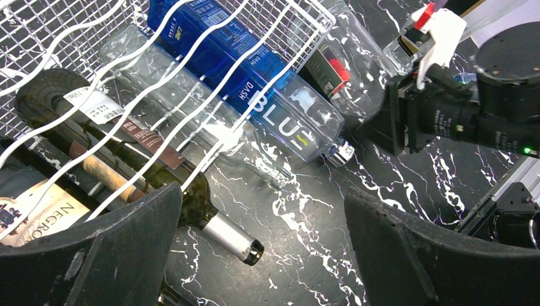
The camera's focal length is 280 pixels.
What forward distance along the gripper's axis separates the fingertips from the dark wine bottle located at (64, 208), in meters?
0.039 m forward.

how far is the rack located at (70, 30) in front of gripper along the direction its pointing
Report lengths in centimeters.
About 15.8 cm along the axis.

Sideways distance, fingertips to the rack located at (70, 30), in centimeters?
17.0 cm left, more or less.

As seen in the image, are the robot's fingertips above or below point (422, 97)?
In the image, the robot's fingertips are below point (422, 97).

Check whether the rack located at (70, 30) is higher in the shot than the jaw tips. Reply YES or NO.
YES.

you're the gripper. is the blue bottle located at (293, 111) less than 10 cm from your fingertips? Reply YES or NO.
NO

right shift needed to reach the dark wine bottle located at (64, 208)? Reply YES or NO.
NO

